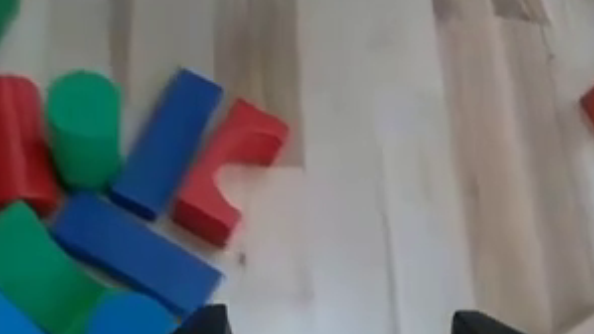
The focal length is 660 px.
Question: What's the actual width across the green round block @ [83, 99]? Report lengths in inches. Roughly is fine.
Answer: 1

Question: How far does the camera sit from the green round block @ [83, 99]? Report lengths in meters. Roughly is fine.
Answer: 0.26

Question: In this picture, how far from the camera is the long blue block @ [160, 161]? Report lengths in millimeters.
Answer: 304

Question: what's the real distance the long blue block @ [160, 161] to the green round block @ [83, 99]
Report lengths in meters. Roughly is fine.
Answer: 0.06

